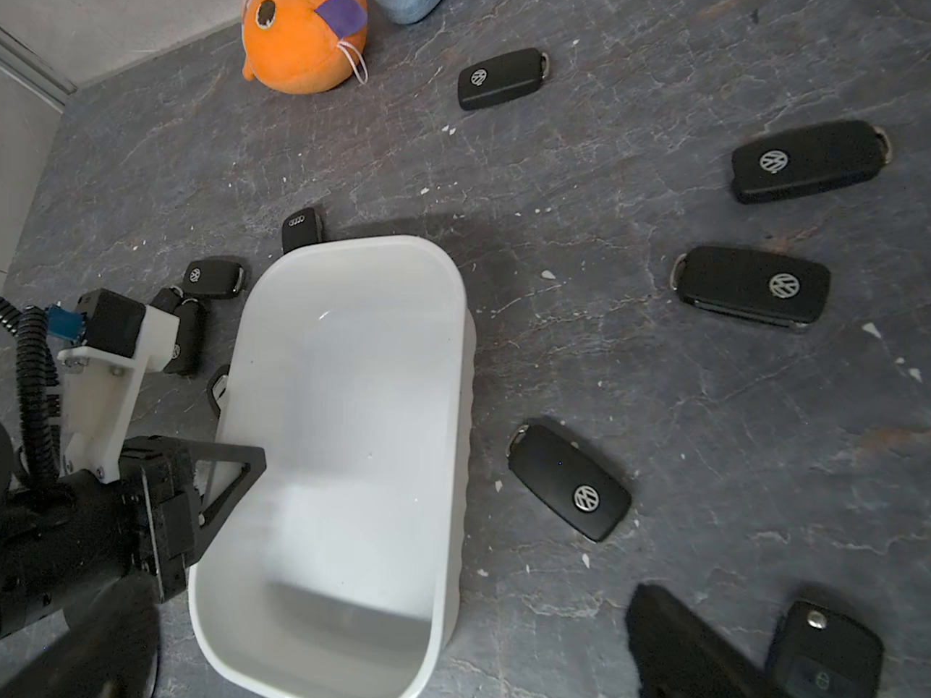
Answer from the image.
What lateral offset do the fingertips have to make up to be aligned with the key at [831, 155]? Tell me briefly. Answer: Around 231 millimeters to the right.
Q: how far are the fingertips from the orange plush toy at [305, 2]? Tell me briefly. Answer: The gap is 420 millimeters.
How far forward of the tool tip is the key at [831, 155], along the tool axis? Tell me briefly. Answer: 211 millimeters from the fingertips.
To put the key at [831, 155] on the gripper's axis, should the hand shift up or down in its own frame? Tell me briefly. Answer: Go up.
